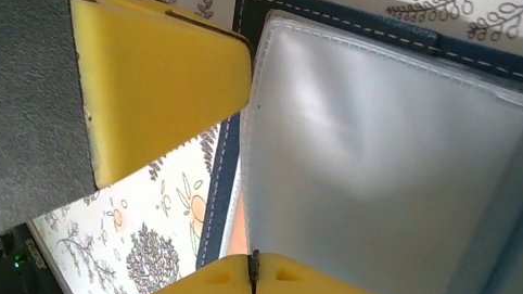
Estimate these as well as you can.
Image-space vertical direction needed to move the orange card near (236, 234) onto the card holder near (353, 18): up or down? Up
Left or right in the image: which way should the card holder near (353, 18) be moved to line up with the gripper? Left
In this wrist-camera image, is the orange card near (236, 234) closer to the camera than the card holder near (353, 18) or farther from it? Farther
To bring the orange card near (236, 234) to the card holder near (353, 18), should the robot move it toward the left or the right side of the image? Right
